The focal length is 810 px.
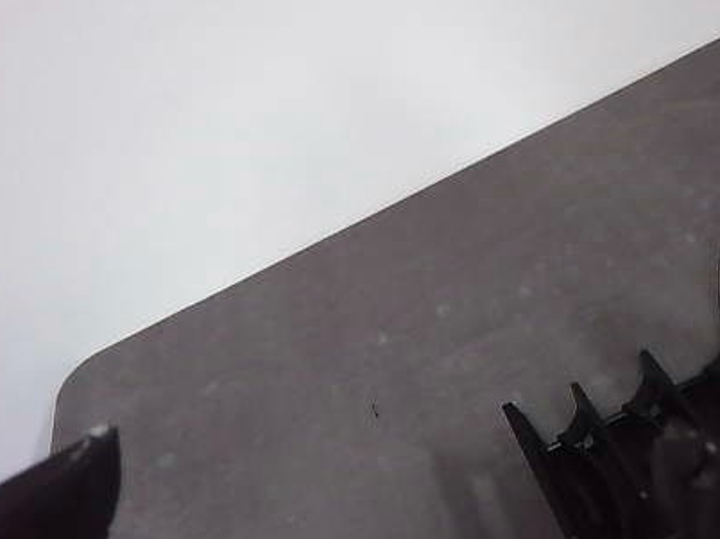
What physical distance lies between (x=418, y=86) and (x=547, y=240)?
222 mm

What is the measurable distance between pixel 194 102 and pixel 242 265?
0.667ft

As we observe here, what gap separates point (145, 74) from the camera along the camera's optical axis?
807 millimetres

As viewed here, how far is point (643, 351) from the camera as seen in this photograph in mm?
618

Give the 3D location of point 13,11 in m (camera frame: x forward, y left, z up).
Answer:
(0.754, 0.311, 0.232)

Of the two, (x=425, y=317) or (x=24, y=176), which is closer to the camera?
(x=425, y=317)

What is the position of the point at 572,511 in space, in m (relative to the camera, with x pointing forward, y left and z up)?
(0.558, -0.148, -0.168)

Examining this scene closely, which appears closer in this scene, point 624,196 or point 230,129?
point 624,196

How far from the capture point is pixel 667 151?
81.2cm

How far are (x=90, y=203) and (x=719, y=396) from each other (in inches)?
24.96

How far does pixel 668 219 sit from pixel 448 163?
27.3cm

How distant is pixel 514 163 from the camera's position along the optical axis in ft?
2.95

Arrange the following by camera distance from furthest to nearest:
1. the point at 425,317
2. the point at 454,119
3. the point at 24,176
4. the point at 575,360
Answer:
the point at 454,119
the point at 24,176
the point at 425,317
the point at 575,360

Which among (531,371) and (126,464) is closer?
(531,371)

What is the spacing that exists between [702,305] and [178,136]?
0.53m

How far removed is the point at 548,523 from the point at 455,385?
160mm

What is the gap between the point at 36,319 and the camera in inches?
36.51

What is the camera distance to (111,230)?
2.918 ft

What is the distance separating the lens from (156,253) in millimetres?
916

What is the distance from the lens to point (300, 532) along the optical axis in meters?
0.67

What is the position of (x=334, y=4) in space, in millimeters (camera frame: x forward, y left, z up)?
(807, 25, 261)

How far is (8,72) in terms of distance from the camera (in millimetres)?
780

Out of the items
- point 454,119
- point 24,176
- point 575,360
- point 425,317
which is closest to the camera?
point 575,360
